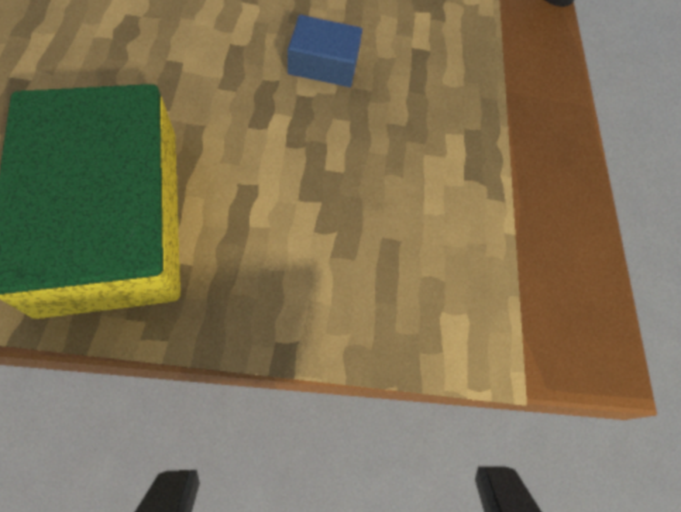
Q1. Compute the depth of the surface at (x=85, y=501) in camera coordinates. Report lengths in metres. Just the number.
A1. 0.931

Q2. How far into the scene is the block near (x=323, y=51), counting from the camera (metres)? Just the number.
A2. 0.276

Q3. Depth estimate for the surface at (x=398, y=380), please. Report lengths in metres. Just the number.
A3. 0.220

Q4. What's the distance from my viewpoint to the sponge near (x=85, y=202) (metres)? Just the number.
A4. 0.202

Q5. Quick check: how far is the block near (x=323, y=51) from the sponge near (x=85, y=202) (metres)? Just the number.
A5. 0.159

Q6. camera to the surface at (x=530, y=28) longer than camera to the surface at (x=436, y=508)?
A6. No.

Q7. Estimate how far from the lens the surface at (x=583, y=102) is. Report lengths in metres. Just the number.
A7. 0.309

